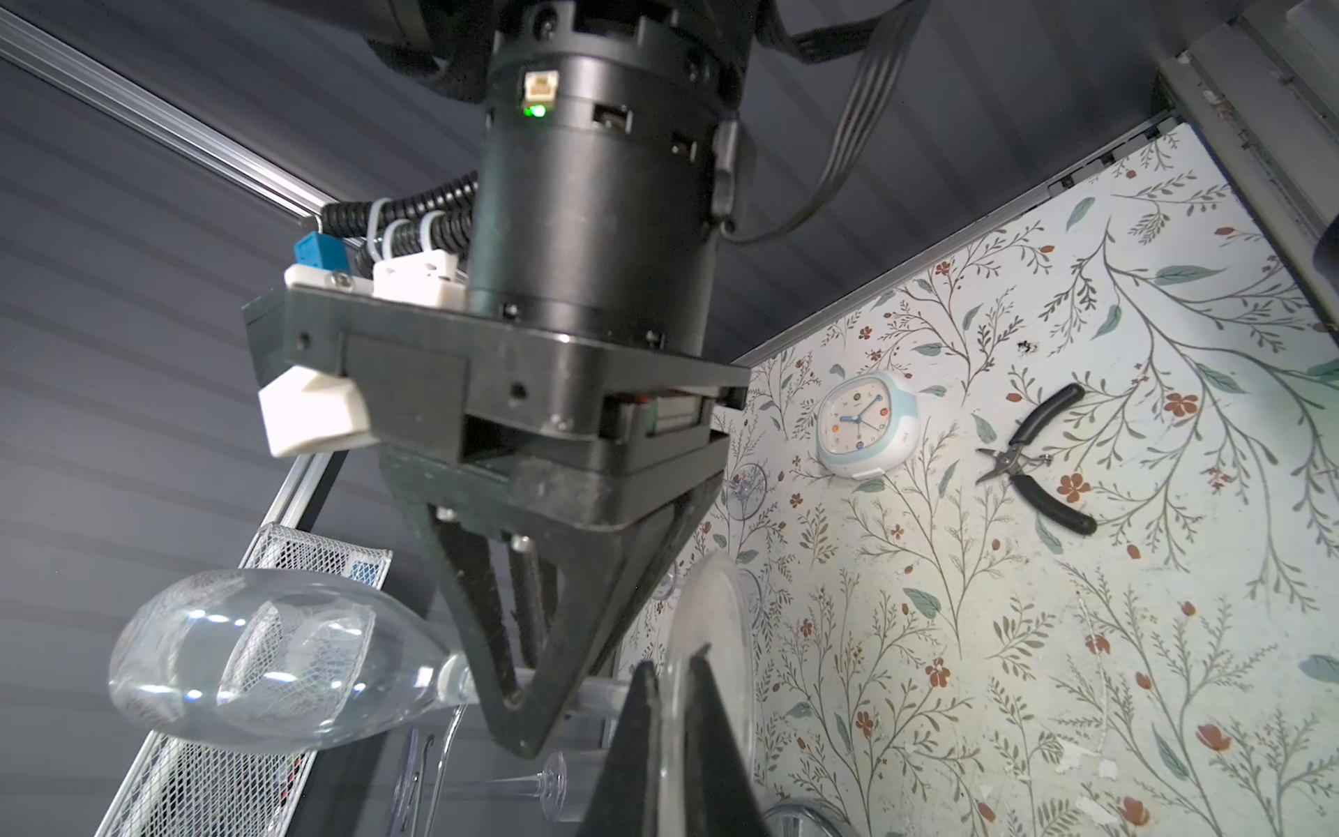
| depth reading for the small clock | 465 mm. |
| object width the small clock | 98 mm. |
